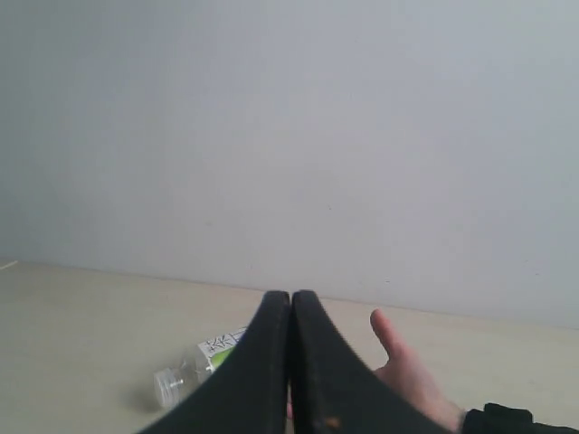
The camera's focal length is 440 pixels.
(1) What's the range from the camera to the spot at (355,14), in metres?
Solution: 0.634m, roughly.
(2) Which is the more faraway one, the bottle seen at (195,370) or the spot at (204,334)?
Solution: Probably the spot at (204,334).
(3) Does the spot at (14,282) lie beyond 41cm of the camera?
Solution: yes
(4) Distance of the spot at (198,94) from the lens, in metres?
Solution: The depth is 0.764m.
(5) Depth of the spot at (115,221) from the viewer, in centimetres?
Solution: Close to 92.0cm.
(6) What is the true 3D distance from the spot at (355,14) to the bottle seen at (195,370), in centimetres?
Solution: 52.1cm
